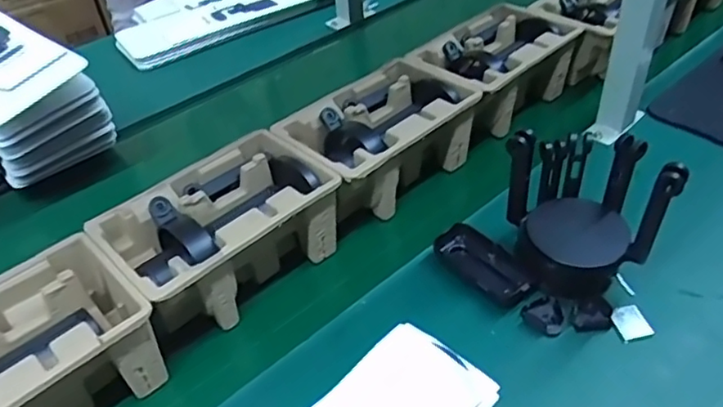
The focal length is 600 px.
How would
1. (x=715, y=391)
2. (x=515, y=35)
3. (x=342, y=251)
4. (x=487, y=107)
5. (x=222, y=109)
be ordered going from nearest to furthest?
(x=715, y=391) → (x=342, y=251) → (x=487, y=107) → (x=515, y=35) → (x=222, y=109)

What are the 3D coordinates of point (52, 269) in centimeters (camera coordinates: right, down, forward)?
(-29.3, 6.2, 56.7)

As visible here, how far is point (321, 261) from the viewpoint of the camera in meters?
0.674

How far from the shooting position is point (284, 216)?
0.585 meters

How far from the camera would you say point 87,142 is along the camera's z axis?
84.5 centimetres

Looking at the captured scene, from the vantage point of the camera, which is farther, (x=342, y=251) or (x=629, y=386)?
(x=342, y=251)

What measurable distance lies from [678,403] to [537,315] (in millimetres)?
137

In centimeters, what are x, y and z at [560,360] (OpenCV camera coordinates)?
(18.4, 14.5, 55.2)

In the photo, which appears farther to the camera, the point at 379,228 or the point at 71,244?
the point at 379,228

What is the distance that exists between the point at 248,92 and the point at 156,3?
860mm

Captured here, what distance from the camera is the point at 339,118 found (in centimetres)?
71.8

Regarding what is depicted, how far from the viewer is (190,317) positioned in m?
0.618

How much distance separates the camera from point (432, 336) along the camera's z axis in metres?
0.562

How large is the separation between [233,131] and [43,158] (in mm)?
1149

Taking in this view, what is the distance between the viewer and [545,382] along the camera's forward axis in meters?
0.532

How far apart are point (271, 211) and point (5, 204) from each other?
484 millimetres

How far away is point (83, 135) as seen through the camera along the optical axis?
838mm

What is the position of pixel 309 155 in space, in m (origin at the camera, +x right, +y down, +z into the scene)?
(-0.057, -0.053, 0.657)

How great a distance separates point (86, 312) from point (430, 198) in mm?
422

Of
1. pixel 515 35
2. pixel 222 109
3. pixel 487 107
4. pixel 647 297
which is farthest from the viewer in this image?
pixel 222 109

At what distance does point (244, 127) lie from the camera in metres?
2.048

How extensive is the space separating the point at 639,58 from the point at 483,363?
0.459m

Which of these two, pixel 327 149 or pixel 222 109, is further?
pixel 222 109
